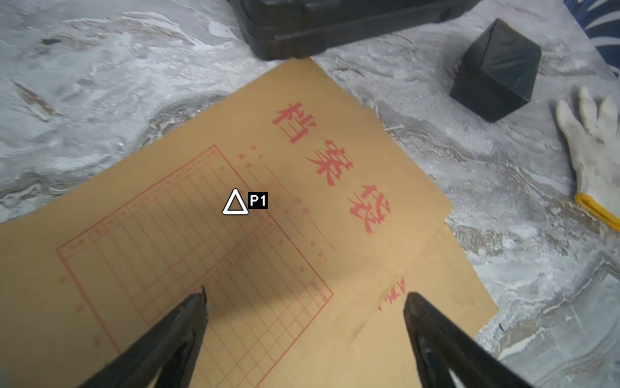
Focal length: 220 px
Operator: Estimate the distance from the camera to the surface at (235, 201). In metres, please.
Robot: 0.198m
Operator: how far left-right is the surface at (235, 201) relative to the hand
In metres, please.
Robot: left by 0.064m
